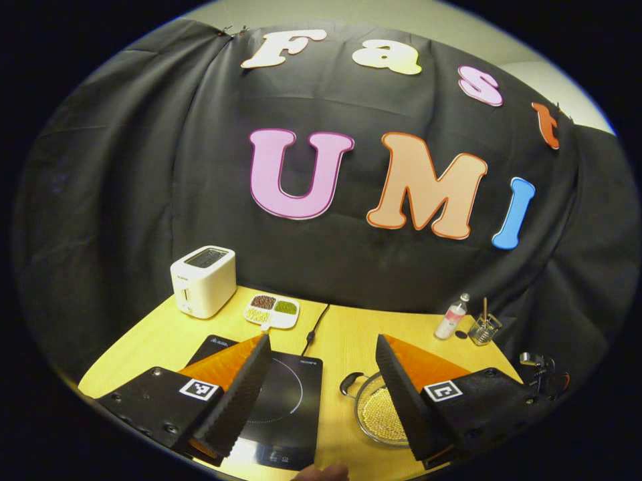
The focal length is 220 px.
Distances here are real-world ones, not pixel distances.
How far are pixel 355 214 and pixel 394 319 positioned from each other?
411 millimetres

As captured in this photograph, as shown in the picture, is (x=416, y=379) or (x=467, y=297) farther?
(x=467, y=297)

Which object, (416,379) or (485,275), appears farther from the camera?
(485,275)

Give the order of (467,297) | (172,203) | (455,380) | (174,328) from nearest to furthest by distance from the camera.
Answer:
1. (455,380)
2. (174,328)
3. (467,297)
4. (172,203)

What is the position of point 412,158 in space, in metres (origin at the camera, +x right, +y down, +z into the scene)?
(0.237, -0.243, 0.481)

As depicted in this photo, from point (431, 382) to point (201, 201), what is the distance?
0.713 meters

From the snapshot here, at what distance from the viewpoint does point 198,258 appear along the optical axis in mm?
508

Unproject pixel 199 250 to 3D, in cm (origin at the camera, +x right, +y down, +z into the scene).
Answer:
(-35.2, 3.0, 54.8)

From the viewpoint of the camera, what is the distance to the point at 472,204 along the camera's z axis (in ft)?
1.650

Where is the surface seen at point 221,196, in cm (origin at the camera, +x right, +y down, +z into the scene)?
(-30.3, -15.2, 58.6)

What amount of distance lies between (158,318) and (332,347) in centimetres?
46.0

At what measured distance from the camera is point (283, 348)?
17.37 inches

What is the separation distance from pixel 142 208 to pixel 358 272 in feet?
2.343

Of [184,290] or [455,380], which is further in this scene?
[184,290]

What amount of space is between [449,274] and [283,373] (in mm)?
587

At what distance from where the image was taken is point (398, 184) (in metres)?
0.512

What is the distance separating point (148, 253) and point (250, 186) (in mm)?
433

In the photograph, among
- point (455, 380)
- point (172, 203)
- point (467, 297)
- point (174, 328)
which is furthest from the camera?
point (172, 203)

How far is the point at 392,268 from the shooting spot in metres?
0.609

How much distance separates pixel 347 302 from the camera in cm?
67.1

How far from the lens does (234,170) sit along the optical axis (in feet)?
1.837

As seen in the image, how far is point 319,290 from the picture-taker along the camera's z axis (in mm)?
659

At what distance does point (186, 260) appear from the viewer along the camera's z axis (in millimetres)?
474
